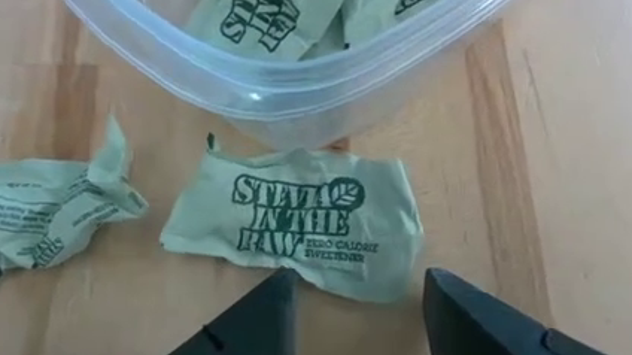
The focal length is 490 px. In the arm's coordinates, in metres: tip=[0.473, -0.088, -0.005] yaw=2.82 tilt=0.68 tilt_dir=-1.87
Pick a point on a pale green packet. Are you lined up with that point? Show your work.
Pale green packet: pixel (309, 212)
Going straight down, the gripper lands at: (371, 296)
Offset right in the image: about -0.015 m
Offset up in the image: about 0.018 m
Image right, in the arm's axes = (cos(yaw), sin(yaw)) = (cos(2.82), sin(2.82)) = (-0.949, 0.316)
Image up, in the arm's axes = (-sin(yaw), cos(yaw)) = (-0.316, -0.949)
Move = offset right * image right + offset up * image up = -0.015 * (-0.949, 0.316) + 0.018 * (-0.316, -0.949) = (0.009, -0.022) m
Goal = tip + move = (0.473, -0.088) + (0.009, -0.022) = (0.482, -0.110) m
Length of the move = sqrt(0.009^2 + (-0.022)^2) = 0.024 m
Lined up (within 0.02 m)? 0.024 >= 0.02, so no
